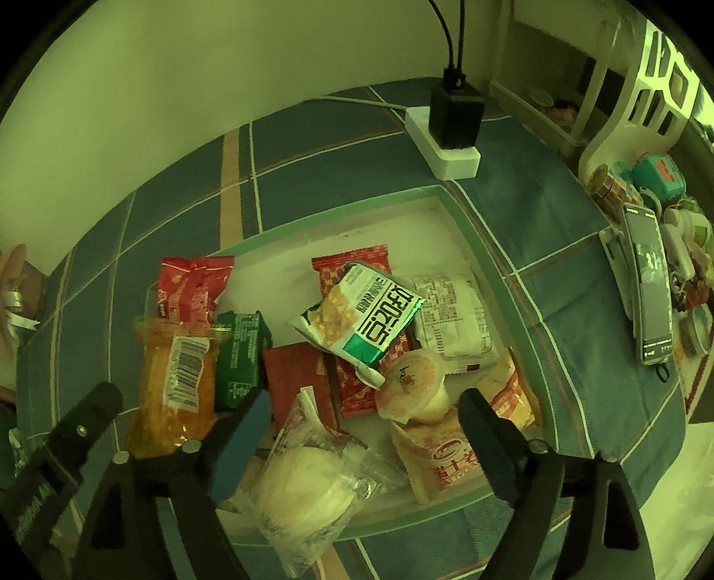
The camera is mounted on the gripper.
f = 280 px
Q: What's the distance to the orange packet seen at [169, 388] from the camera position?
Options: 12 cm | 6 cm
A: 12 cm
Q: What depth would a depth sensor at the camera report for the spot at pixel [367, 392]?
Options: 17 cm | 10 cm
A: 17 cm
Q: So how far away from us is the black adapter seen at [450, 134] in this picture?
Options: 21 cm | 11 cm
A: 21 cm
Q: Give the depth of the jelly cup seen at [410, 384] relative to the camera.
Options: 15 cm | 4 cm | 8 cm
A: 15 cm
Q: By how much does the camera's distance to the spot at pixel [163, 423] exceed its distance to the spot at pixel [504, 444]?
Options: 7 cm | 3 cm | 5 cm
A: 5 cm
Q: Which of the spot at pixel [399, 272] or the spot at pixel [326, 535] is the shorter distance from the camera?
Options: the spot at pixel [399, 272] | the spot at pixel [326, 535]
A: the spot at pixel [326, 535]
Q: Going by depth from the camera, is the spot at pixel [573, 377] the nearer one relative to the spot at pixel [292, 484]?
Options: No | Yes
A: No
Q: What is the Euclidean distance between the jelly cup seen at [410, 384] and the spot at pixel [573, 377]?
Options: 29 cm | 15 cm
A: 15 cm
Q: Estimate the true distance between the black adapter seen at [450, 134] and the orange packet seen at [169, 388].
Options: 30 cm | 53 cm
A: 30 cm
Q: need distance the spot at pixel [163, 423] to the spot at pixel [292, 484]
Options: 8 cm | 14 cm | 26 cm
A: 8 cm
